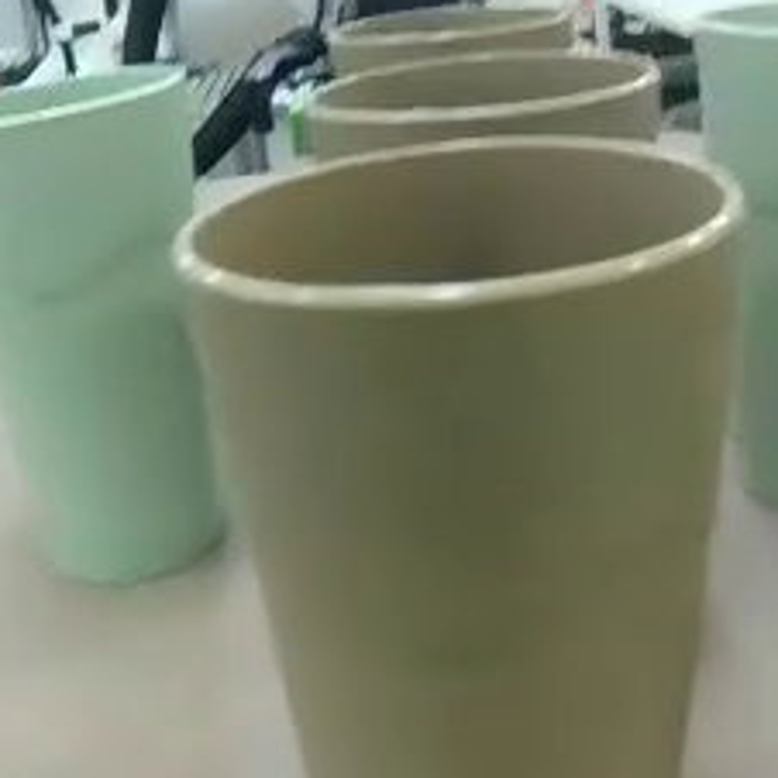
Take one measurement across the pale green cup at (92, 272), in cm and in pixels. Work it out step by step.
Physical size ≈ 17.1 cm
Edge pixels: (46, 86), (167, 573)
Size in pixels = √((167 - 46)² + (573 - 86)²) = 502 px
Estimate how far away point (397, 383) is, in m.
0.152
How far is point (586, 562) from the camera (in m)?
0.166
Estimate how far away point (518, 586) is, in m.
0.165
